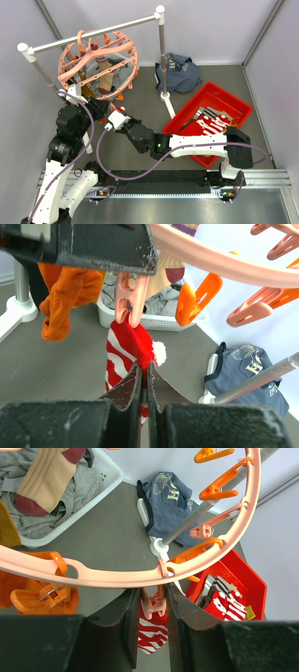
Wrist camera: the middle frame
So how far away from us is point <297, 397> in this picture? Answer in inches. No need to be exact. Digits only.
26
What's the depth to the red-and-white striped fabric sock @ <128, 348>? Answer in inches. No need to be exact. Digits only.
6
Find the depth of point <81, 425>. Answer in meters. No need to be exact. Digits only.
0.03
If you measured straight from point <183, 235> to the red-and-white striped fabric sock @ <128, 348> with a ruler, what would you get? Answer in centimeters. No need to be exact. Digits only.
9
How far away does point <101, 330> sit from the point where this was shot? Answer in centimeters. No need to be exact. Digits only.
50
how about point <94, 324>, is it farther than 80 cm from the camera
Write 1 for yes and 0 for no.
0
